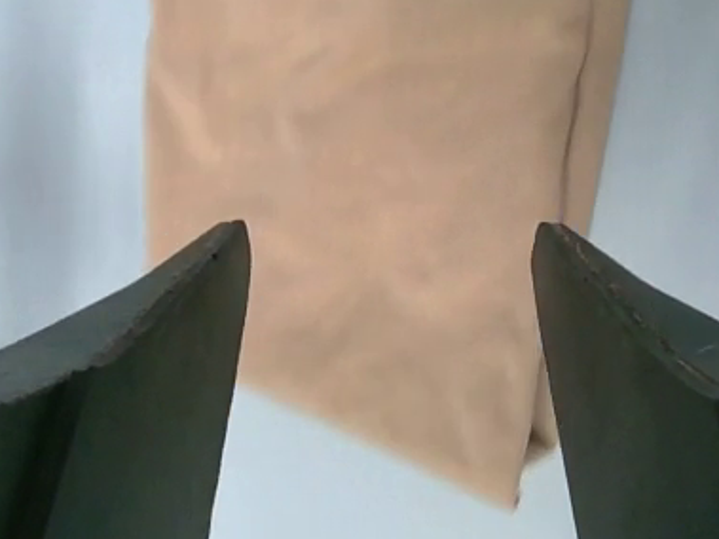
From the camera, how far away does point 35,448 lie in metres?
0.068

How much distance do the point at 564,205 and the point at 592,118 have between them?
3.2 centimetres

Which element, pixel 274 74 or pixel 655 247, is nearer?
pixel 655 247

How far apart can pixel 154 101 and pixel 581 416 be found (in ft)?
1.010

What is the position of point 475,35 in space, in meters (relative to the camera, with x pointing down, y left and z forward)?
(-0.086, -0.042, 0.264)

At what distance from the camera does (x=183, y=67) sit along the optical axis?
0.354 meters

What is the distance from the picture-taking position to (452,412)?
0.303 m

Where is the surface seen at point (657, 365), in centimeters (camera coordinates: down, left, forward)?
(1.1, -3.4, 8.3)

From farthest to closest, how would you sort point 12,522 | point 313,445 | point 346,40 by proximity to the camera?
point 313,445, point 346,40, point 12,522

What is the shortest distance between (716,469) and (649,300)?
36mm

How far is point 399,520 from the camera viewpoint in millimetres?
334

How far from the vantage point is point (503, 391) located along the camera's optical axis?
0.287m

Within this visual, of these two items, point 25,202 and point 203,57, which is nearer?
point 203,57

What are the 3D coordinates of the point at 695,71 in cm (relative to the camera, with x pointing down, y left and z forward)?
(-6.3, -10.7, 22.8)

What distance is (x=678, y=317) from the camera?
97 mm

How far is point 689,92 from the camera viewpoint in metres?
0.230

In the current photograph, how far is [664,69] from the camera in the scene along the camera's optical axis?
232 millimetres

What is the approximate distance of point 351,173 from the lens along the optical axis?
12.12 inches

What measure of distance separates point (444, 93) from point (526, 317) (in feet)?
0.293

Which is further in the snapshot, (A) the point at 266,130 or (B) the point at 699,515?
(A) the point at 266,130

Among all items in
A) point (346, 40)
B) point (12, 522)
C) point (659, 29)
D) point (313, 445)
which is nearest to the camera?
point (12, 522)

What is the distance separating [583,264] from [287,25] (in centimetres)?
23.1

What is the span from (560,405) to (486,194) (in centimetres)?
15.6
